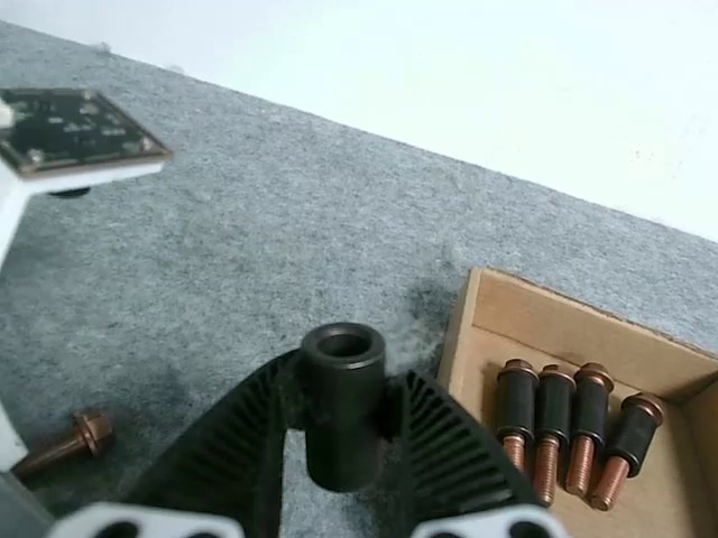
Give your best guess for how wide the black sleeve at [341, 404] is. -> 2.1 cm
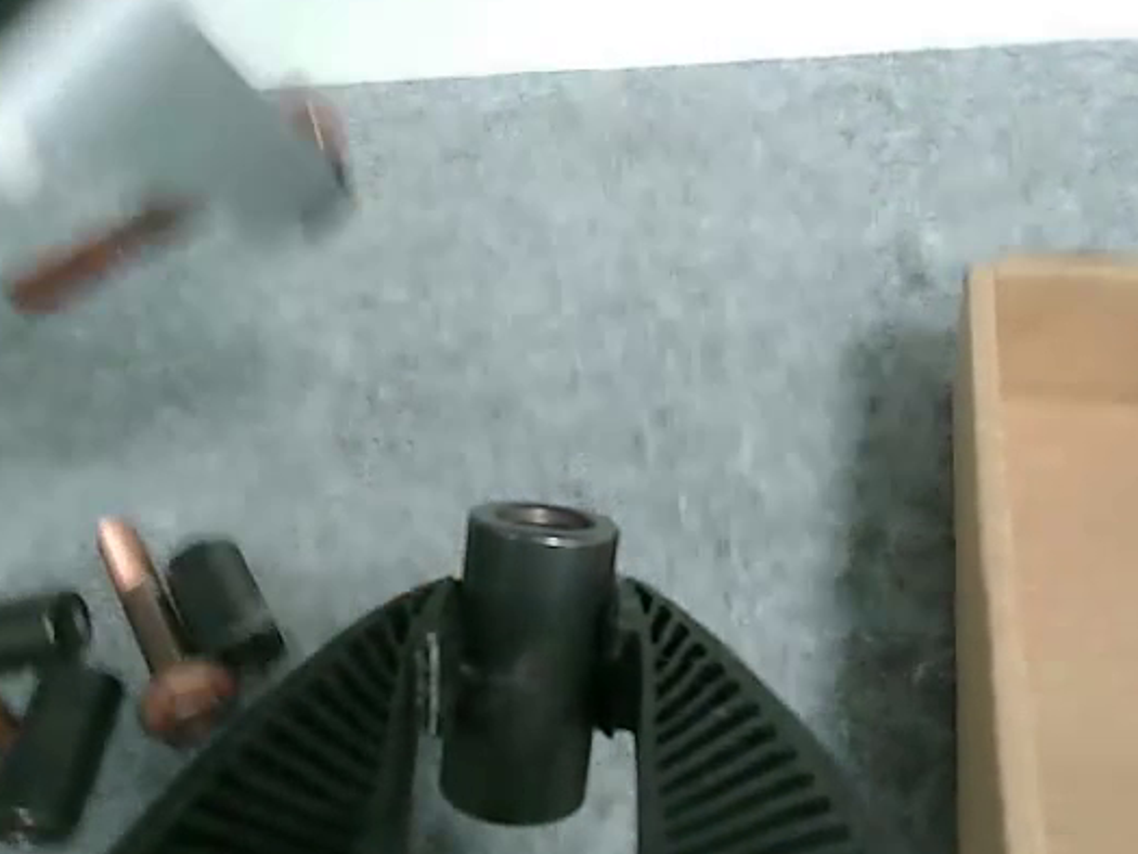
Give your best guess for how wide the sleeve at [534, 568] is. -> 1.7 cm
